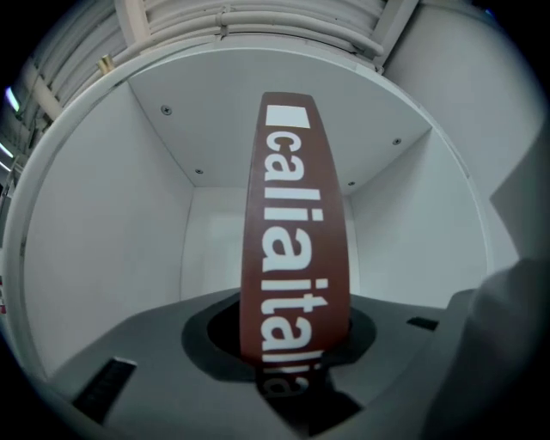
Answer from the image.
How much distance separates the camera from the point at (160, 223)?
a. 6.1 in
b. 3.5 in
a. 6.1 in

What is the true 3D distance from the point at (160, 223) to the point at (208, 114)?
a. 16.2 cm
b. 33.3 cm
a. 16.2 cm

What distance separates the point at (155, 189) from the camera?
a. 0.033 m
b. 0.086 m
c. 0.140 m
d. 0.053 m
c. 0.140 m

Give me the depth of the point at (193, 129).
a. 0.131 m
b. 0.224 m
a. 0.131 m

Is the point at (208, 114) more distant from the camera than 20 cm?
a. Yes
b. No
b. No

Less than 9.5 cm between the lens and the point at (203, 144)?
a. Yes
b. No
b. No

